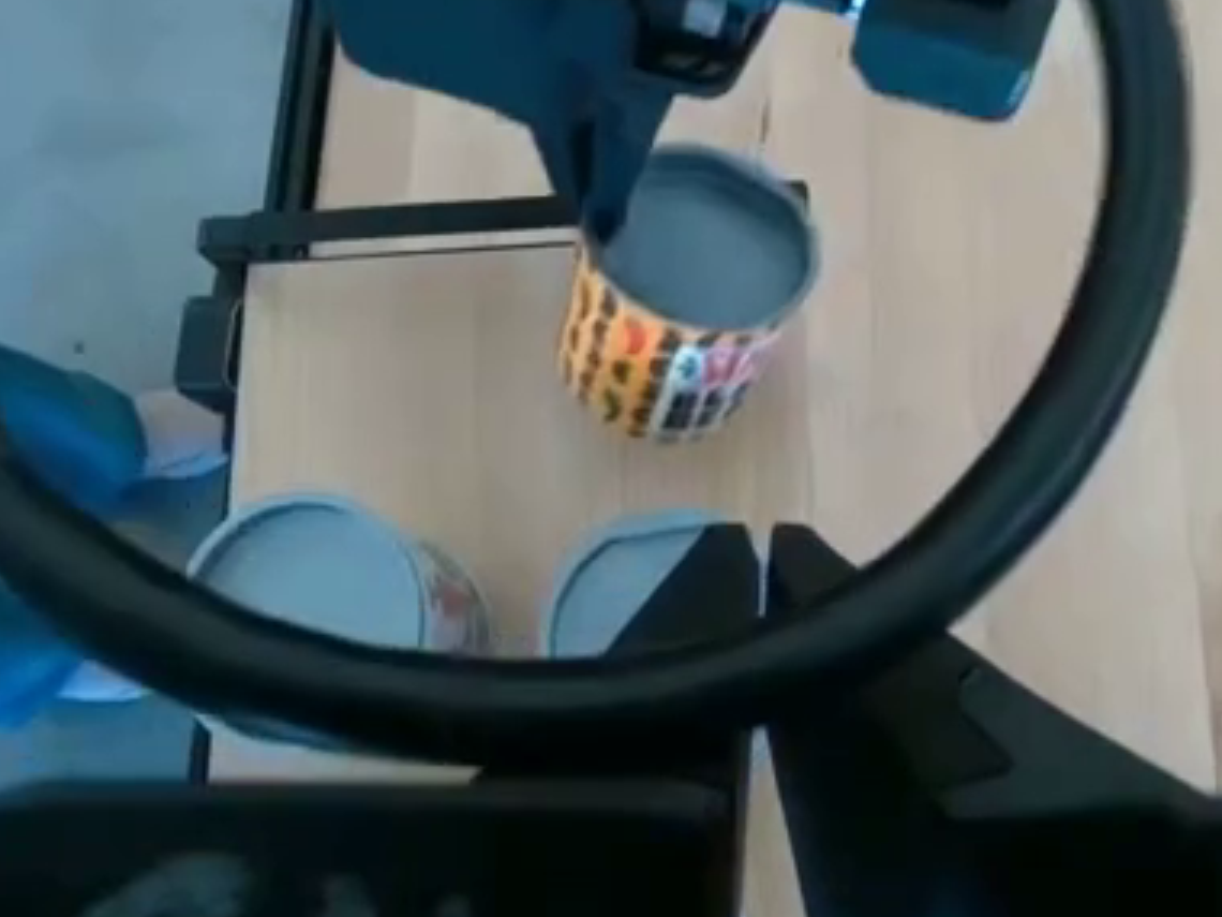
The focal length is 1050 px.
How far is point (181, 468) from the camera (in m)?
1.35
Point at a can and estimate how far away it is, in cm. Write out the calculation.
Location: (696, 284)
Opposite edges: (606, 423), (753, 163)
Apparent size = √((753 − 606)² + (423 − 163)²) = 299 px
Real size ≈ 8.7 cm
Distance = focal length × real size / apparent size = 1050 × 8.7 / 299 = 30.6 cm
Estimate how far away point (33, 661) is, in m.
1.14
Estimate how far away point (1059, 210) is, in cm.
51.4
